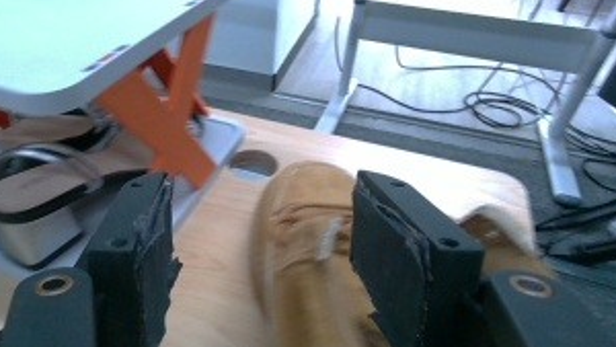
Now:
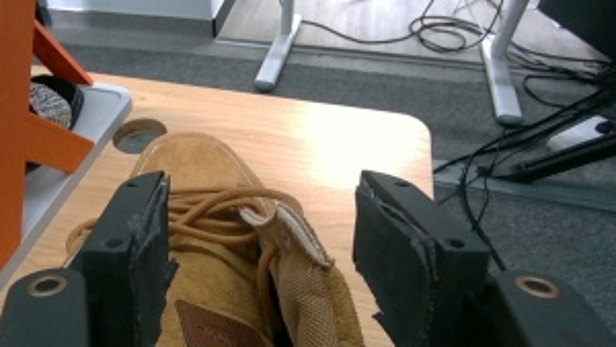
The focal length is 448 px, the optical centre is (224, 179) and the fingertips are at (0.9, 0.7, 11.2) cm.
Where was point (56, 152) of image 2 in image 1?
[192, 168]
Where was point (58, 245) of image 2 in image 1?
[186, 249]
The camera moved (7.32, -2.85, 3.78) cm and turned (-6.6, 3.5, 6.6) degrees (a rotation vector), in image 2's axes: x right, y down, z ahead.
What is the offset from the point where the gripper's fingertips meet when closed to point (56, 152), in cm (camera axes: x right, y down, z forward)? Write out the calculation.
Same point in image 1: (192, 168)
Lens distortion: small
With the camera's turn undone = (192, 168) rotated by (6.6, -3.5, -6.6) degrees = (160, 121)
Disparity in x = 160 − 56 = 104 px
Pixels from centre = 160 − 224 = -64 px
Depth = (focal length × move right − pixels from centre × move ahead) / disparity = (448 × 7.32 − (-64) × 3.78) / 104 = (3279.36 − (-241.92)) / 104 = 3521.28 / 104 = 33.9 cm
Right of the camera = (x − centre x) × depth / focal length = (56 − 224) × 33.9 / 448 = -12.7 cm
Down from the camera = (y − centre y) × depth / focal length = (152 − 179) × 33.9 / 448 = -2.0 cm
Offset = (right, down, depth) − fingertips = (-12.7, -2.0, 33.9) − (0.9, 0.7, 11.2) = (-13.6, -2.7, 22.7) cm
If I closed now, would that point be between the fingertips? no
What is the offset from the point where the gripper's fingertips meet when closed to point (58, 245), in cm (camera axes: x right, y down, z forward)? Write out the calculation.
Same point in image 1: (186, 249)
Lens distortion: small
With the camera's turn undone = (186, 249) rotated by (6.6, -3.5, -6.6) degrees = (164, 203)
Disparity in x = 164 − 58 = 106 px
Pixels from centre = 164 − 224 = -60 px
Depth = (focal length × move right − pixels from centre × move ahead) / disparity = (448 × 7.32 − (-60) × 3.78) / 106 = (3279.36 − (-226.8)) / 106 = 3506.16 / 106 = 33.1 cm
Right of the camera = (x − centre x) × depth / focal length = (58 − 224) × 33.1 / 448 = -12.3 cm
Down from the camera = (y − centre y) × depth / focal length = (245 − 179) × 33.1 / 448 = 4.9 cm
Offset = (right, down, depth) − fingertips = (-12.3, 4.9, 33.1) − (0.9, 0.7, 11.2) = (-13.2, 4.2, 21.9) cm
If I closed now, would that point be between the fingertips? no
